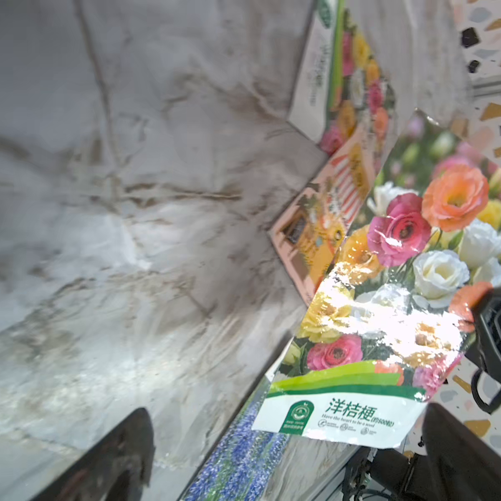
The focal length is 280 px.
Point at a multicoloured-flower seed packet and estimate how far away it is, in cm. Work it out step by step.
Location: (448, 220)
Edge pixels: (327, 440), (484, 158)
Size in pixels = sqrt((484 - 327)^2 + (440 - 158)^2) = 323 px
True size: about 17.8 cm
Depth = focal length * true size / size in pixels = 280 * 17.8 / 323 = 15.4 cm
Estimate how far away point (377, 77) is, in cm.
30.2
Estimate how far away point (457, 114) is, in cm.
56.3
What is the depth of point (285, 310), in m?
0.26
